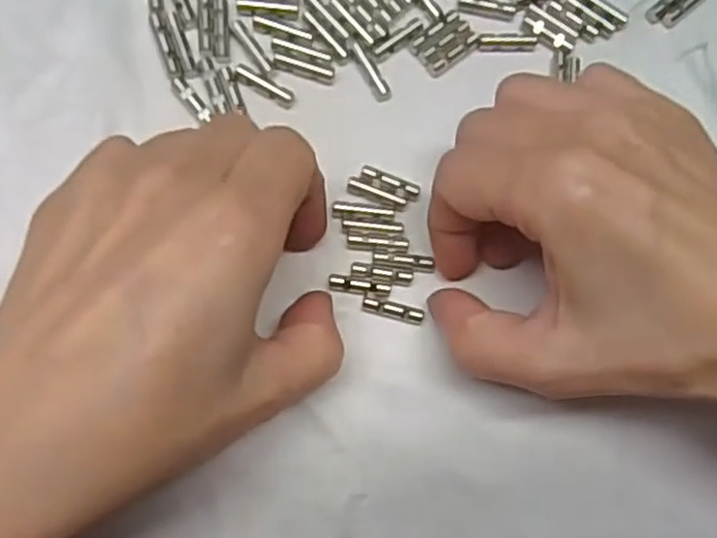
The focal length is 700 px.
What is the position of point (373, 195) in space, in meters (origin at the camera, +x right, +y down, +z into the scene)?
(0.005, -0.023, 0.234)

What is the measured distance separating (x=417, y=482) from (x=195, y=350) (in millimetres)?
97

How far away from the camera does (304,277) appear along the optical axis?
22.8 centimetres

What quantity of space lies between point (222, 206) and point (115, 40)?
0.103m

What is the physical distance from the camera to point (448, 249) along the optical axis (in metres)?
0.223

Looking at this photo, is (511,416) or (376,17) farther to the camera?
(376,17)

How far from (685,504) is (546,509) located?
5.0 cm

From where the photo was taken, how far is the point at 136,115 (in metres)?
0.232

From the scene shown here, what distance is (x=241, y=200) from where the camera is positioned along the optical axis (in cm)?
16.8

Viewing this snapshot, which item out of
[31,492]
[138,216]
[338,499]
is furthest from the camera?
[338,499]

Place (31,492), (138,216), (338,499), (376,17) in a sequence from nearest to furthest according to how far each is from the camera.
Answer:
1. (31,492)
2. (138,216)
3. (338,499)
4. (376,17)

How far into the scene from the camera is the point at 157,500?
0.204 m

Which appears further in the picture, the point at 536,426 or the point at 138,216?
the point at 536,426

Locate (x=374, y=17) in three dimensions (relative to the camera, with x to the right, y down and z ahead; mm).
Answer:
(6, -82, 247)

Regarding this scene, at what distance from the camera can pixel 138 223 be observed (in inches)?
6.44

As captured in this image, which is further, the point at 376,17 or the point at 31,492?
the point at 376,17

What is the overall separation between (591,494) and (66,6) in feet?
0.760

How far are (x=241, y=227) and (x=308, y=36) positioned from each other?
102 millimetres

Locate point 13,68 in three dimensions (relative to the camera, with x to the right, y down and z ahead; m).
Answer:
(-0.107, -0.060, 0.233)

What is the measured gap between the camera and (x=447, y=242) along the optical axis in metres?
0.222

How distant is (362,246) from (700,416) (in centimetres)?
12.7

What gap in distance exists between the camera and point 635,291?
174 millimetres

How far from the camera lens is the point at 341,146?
24.2 cm
